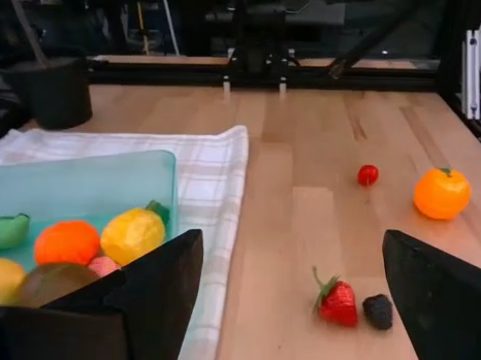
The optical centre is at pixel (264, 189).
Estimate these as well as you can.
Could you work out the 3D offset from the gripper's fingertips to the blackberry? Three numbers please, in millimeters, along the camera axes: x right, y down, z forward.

[80, 77, 154]

